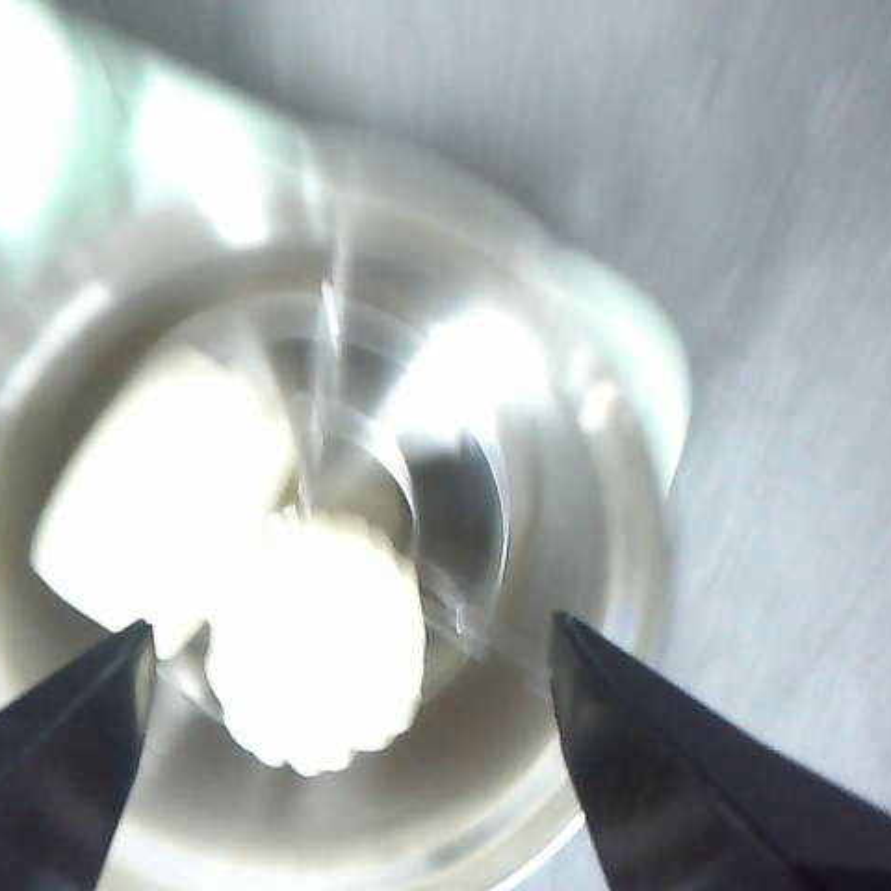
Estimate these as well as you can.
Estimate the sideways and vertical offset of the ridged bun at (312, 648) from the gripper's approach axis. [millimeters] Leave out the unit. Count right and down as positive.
-9, 40
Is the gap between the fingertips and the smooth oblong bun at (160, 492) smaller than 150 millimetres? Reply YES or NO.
YES
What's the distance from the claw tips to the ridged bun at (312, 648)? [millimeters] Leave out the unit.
70
